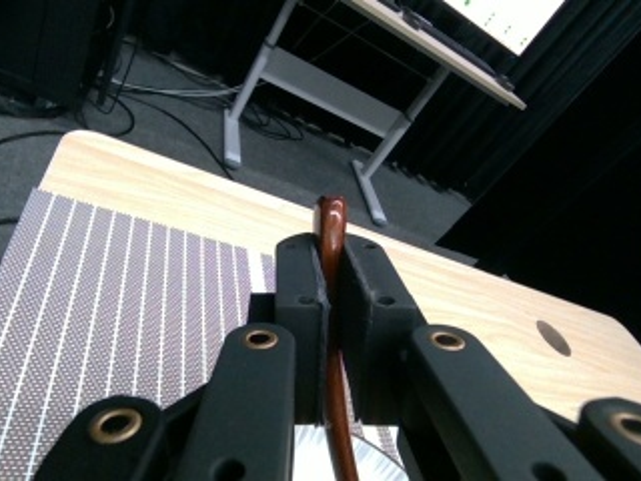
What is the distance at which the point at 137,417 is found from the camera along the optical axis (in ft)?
0.177

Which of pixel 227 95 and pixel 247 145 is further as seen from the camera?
pixel 227 95

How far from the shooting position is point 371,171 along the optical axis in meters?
2.205

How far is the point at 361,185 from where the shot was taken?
2.167 m

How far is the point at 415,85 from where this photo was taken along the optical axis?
2.153m

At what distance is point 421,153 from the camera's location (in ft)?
8.514

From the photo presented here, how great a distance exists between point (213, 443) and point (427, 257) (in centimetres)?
47.5

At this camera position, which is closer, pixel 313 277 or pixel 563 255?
pixel 313 277

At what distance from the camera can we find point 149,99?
1.724 meters

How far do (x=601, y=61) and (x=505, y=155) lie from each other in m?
0.632

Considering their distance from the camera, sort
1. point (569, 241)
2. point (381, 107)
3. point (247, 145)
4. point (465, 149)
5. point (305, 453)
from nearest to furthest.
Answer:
point (305, 453)
point (569, 241)
point (247, 145)
point (381, 107)
point (465, 149)

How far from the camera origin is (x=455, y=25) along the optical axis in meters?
1.958

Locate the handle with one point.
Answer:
(333, 225)

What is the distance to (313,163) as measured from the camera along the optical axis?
6.867ft

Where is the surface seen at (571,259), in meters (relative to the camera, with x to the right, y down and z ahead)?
(0.906, 0.069, 1.642)

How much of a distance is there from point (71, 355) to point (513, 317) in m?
0.461

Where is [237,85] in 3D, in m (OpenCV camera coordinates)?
(-0.425, -0.789, 2.181)

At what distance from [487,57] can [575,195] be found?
872mm
